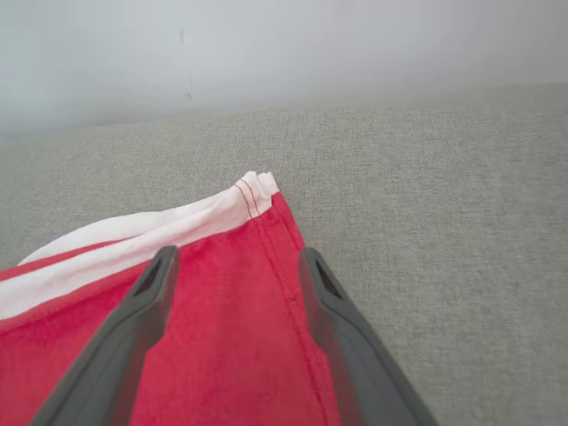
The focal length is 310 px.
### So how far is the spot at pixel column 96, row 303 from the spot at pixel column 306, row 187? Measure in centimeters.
15.9 centimeters

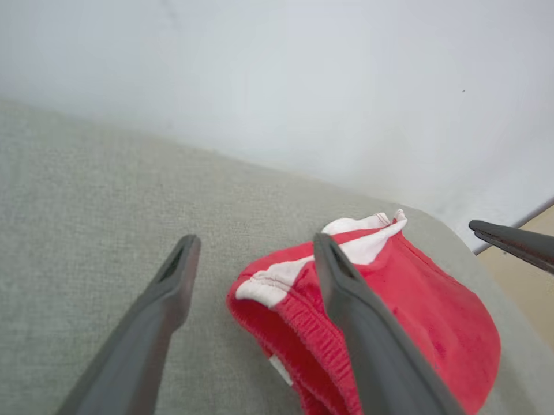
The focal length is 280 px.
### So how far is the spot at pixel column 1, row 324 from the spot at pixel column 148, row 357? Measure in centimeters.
12.3 centimeters

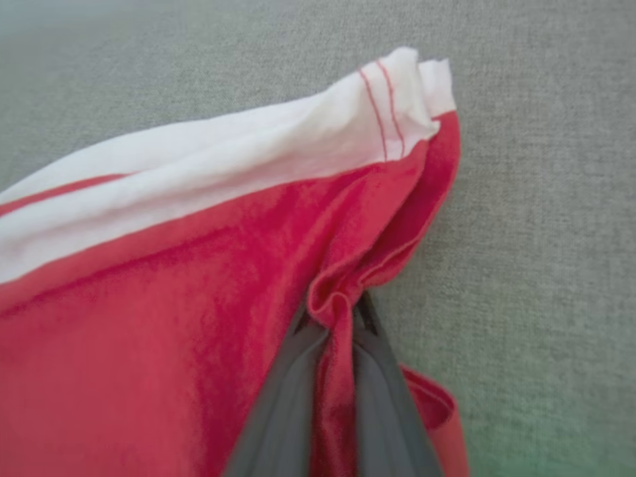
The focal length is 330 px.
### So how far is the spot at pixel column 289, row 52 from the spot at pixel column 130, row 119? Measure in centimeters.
8.5 centimeters

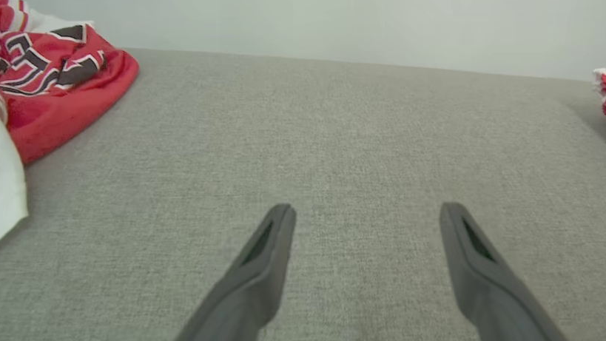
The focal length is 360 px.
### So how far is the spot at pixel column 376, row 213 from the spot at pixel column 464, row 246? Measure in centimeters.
12.1 centimeters

